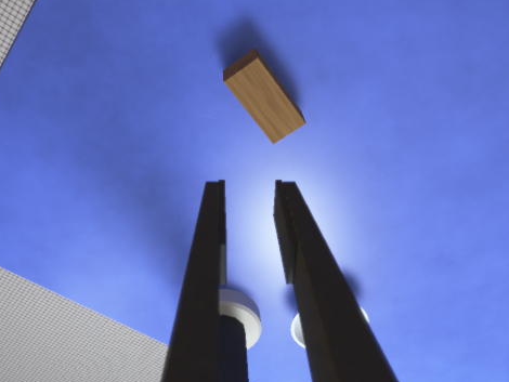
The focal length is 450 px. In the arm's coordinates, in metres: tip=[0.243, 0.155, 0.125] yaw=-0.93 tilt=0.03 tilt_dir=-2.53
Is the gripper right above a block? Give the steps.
Block: pixel (263, 96)
Where the gripper would land: (231, 35)
Error right in the image ≈ 0.026 m
Error up in the image ≈ -0.043 m
Image right, in the arm's axes = (cos(yaw), sin(yaw)) = (cos(-0.93), sin(-0.93)) = (0.598, -0.802)
Image up, in the arm's axes = (-sin(yaw), cos(yaw)) = (0.802, 0.598)
Move = error right × image right + error up × image up = 0.026 × (0.598, -0.802) + (-0.043) × (0.802, 0.598) = (-0.019, -0.047) m
Goal = tip + move = (0.243, 0.155) + (-0.019, -0.047) = (0.224, 0.108) m
Length of the move = √((-0.019)² + (-0.047)²) = 0.051 m
Lined up (within 0.02 m)? 0.051 ≥ 0.02, so no
